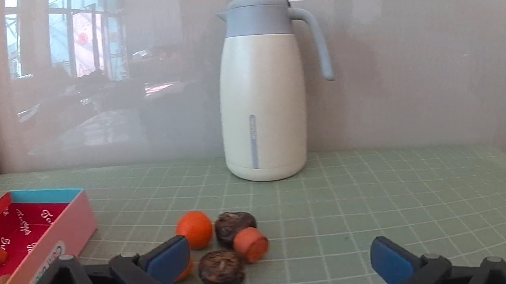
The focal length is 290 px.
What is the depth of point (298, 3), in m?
0.432
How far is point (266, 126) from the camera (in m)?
0.388
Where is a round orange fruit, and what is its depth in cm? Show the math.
Pixel: (194, 225)
Endpoints: (182, 216), (209, 242)
Apparent size = √((209 − 182)² + (242 − 216)²) = 37 px
Real size ≈ 3.8 cm
Distance from the camera = focal length × real size ÷ apparent size = 290 × 3.8 ÷ 37 = 29.8 cm
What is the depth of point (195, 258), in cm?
27.5
